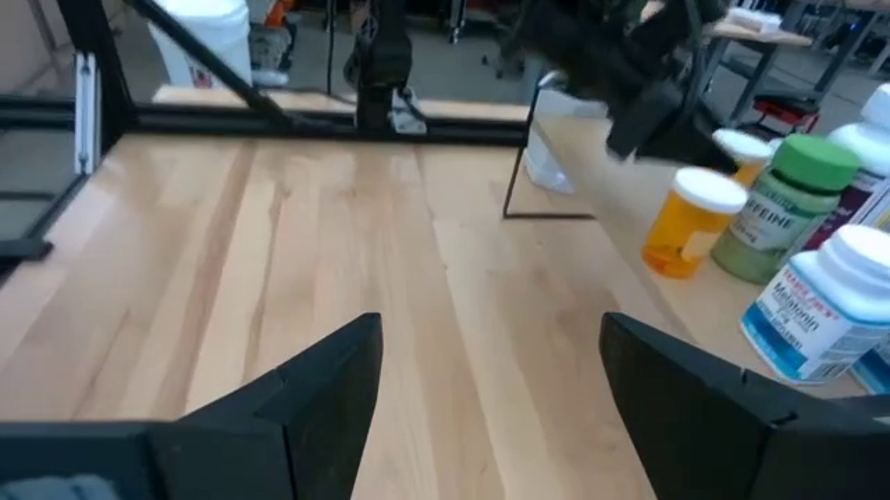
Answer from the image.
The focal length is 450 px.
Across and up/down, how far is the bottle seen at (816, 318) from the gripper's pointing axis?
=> right by 0.177 meters / down by 0.054 meters
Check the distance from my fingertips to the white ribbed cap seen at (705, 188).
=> 0.238 meters
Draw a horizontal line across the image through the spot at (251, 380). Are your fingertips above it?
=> yes
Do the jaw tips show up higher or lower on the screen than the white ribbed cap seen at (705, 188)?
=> lower
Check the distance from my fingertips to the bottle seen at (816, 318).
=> 0.213 meters
